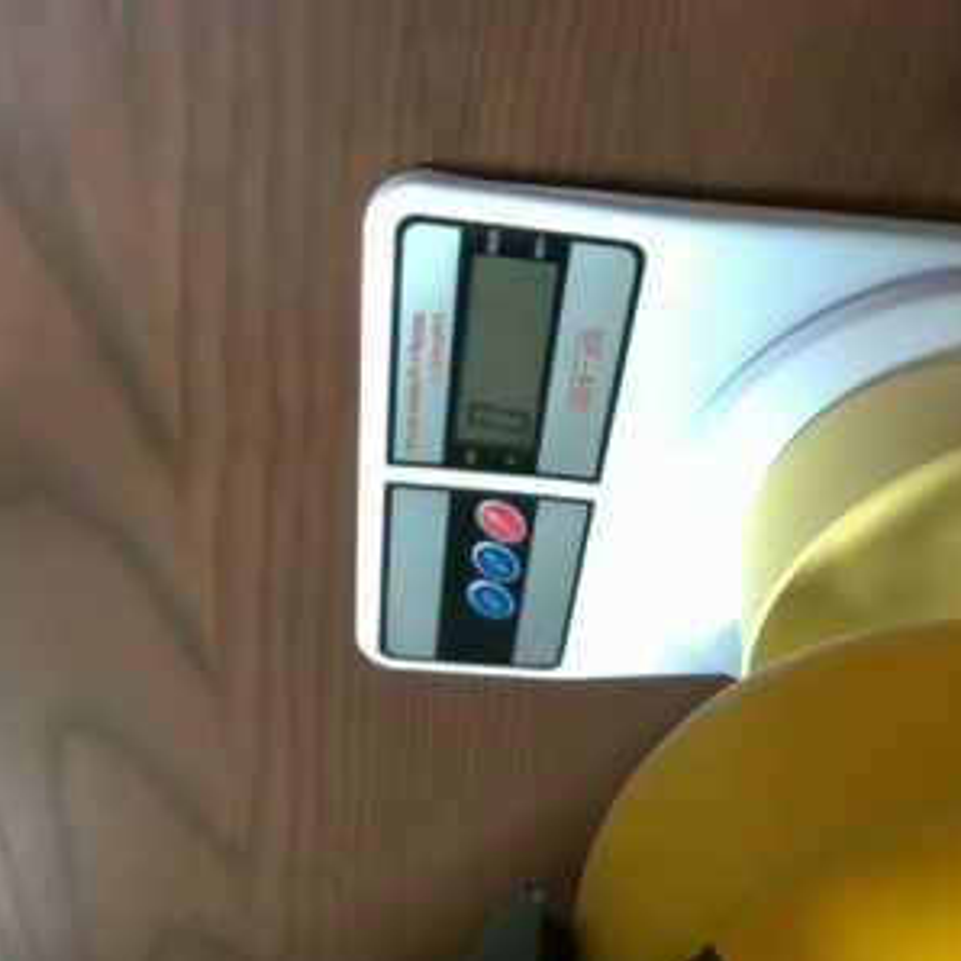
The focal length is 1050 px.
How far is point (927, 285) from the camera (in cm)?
25.0
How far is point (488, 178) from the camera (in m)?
0.24
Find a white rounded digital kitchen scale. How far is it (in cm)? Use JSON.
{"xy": [633, 488], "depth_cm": 28.2}
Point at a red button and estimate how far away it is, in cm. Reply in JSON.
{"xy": [504, 527], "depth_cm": 28.9}
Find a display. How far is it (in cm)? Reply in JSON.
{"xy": [511, 301], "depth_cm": 24.2}
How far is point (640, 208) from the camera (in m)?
0.23
